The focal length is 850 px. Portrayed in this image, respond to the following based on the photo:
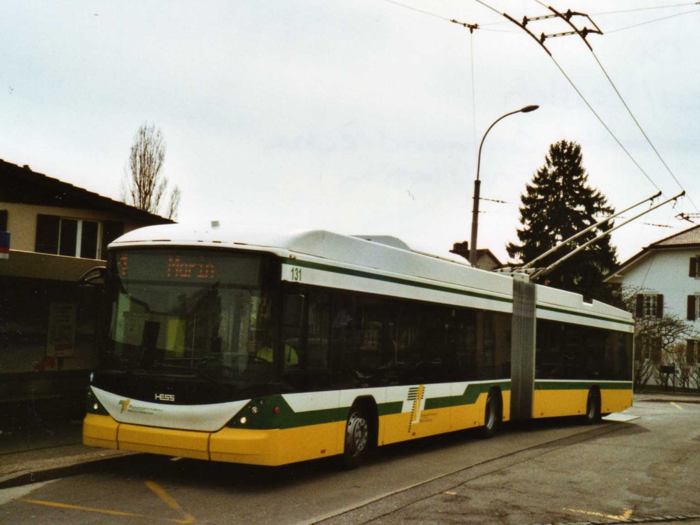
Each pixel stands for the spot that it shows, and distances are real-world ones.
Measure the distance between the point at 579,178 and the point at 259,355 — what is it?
51.6 m

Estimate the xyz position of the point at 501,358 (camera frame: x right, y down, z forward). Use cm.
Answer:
(283, 179, 1576)

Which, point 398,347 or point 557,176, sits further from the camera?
point 557,176

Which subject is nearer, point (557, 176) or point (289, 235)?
point (289, 235)

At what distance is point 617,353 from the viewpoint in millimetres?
21431

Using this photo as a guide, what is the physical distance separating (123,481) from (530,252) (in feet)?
160

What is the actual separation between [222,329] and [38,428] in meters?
5.25

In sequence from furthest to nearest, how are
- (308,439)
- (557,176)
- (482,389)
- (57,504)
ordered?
(557,176) → (482,389) → (308,439) → (57,504)

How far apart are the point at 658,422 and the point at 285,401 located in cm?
1597

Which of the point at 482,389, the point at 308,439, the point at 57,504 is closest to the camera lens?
the point at 57,504

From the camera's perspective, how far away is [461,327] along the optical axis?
552 inches

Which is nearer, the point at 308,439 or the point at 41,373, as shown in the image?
the point at 308,439

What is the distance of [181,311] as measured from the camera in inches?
351

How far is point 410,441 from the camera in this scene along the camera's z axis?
14582 millimetres

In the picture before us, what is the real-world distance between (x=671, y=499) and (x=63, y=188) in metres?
14.0

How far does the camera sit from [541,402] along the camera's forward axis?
57.2ft

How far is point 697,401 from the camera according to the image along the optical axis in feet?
124

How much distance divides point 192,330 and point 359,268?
2665 mm

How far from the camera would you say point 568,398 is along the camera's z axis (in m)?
18.8

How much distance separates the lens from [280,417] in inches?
348

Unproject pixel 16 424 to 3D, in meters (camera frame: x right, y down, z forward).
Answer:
(-4.93, 2.40, 12.57)

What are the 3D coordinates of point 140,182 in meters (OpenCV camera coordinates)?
(-11.32, -4.35, 45.96)

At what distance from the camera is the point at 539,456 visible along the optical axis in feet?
42.0
